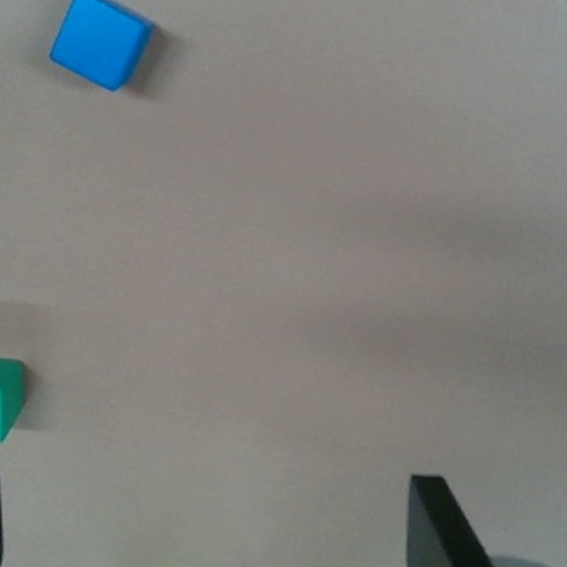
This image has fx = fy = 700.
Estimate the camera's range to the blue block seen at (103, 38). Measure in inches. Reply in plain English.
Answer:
The blue block seen at (103, 38) appears at a camera distance of 17.9 inches.
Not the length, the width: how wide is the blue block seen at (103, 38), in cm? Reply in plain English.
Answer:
The estimated width of the blue block seen at (103, 38) is 5.4 centimeters.
